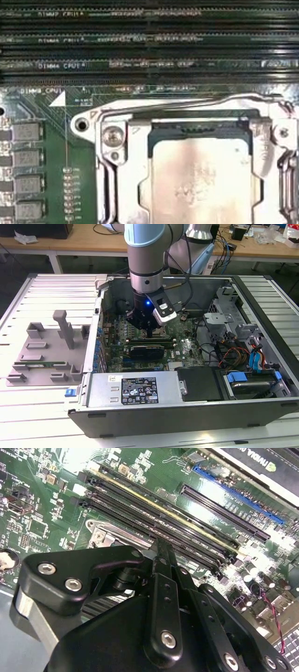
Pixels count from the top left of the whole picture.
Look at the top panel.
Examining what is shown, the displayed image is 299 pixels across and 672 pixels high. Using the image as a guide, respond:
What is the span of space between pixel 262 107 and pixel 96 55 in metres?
0.071

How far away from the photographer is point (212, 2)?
0.184 metres

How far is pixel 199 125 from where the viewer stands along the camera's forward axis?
0.178 metres

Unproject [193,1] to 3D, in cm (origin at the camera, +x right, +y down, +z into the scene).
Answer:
(1.8, -4.5, 18.3)

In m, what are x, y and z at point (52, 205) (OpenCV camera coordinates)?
(-0.040, 0.038, 0.176)

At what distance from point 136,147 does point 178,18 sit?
0.056 meters

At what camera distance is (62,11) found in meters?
0.178

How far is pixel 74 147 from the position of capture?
0.583 ft

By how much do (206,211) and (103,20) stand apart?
8.7 cm

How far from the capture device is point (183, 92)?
18.2cm

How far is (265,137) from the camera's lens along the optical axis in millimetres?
179

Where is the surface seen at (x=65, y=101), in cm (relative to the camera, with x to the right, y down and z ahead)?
(-3.4, -0.4, 17.8)

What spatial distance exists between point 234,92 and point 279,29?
32mm

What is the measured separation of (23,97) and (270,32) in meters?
0.105

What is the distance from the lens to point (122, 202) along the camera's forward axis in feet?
0.568

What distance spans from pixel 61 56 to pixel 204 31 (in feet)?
0.195

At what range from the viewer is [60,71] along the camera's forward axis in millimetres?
177

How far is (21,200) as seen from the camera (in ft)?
0.560
